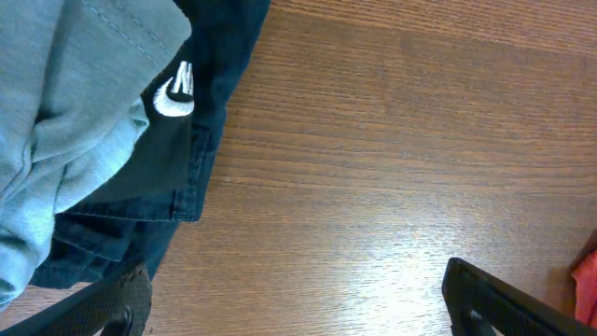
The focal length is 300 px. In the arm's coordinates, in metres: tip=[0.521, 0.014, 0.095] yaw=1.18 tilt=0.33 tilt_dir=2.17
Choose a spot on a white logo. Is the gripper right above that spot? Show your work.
White logo: pixel (171, 107)
Going straight down, the gripper lands at: (267, 192)
Error right in the image: about -0.045 m
Error up in the image: about 0.052 m
Image right, in the arm's axes = (cos(yaw), sin(yaw)) = (cos(1.18), sin(1.18)) = (0.381, 0.925)
Image up, in the arm's axes = (-sin(yaw), cos(yaw)) = (-0.925, 0.381)
Move = error right * image right + error up * image up = -0.045 * (0.381, 0.925) + 0.052 * (-0.925, 0.381) = (-0.065, -0.022) m
Target = tip + move = (0.521, 0.014) + (-0.065, -0.022) = (0.456, -0.008) m
Length of the move = sqrt((-0.065)^2 + (-0.022)^2) = 0.069 m
Lined up (within 0.02 m)? 0.069 >= 0.02, so no
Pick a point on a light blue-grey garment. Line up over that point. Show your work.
Light blue-grey garment: pixel (88, 48)
Going straight down, the gripper lands at: (267, 192)
Error right in the image: about -0.060 m
Error up in the image: about 0.068 m
Image right, in the arm's axes = (cos(yaw), sin(yaw)) = (cos(1.18), sin(1.18)) = (0.381, 0.925)
Image up, in the arm's axes = (-sin(yaw), cos(yaw)) = (-0.925, 0.381)
Move = error right * image right + error up * image up = -0.060 * (0.381, 0.925) + 0.068 * (-0.925, 0.381) = (-0.086, -0.030) m
Target = tip + move = (0.521, 0.014) + (-0.086, -0.030) = (0.435, -0.016) m
Length of the move = sqrt((-0.086)^2 + (-0.030)^2) = 0.091 m
Lined up before moving (within 0.02 m)? 0.091 >= 0.02, so no
